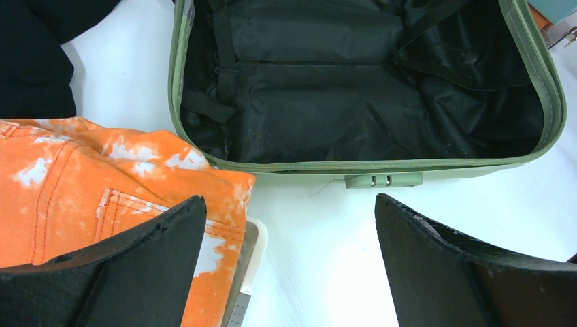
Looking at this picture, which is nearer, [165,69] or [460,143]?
[460,143]

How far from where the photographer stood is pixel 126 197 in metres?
0.196

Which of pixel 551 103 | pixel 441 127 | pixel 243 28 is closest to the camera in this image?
pixel 551 103

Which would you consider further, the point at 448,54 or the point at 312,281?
the point at 448,54

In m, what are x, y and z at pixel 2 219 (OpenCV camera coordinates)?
(-0.193, 0.036, 0.194)

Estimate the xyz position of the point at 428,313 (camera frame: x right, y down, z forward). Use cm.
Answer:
(4.2, 4.6, 9.1)

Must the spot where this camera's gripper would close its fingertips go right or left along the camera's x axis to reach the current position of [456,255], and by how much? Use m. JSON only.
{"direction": "right", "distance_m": 0.044}

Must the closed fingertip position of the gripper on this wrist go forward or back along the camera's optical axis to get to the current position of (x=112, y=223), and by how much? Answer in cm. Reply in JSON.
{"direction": "forward", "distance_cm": 4.5}

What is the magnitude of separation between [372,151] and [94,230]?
29.6 centimetres

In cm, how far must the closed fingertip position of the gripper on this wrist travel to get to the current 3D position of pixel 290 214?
21.7

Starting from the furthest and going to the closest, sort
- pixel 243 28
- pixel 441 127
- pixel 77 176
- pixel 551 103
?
pixel 243 28
pixel 441 127
pixel 551 103
pixel 77 176

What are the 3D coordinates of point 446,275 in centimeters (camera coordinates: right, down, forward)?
(4.2, 3.0, 8.0)

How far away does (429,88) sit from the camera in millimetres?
398

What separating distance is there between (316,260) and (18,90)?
0.410 metres

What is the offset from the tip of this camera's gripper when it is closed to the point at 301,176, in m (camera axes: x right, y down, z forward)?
(0.010, -0.007, 0.129)

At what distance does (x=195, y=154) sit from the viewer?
0.734 ft

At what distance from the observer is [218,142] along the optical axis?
0.331 metres

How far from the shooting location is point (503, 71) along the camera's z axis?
37.0cm

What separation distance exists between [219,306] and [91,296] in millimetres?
165

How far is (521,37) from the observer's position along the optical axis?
0.350 meters

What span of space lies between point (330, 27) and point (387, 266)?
15.87 inches

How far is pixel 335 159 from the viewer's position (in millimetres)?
359

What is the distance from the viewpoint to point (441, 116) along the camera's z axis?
0.384 metres

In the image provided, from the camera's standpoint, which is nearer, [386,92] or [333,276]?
[333,276]

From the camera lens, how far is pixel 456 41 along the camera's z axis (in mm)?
424

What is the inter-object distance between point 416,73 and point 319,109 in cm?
15.7
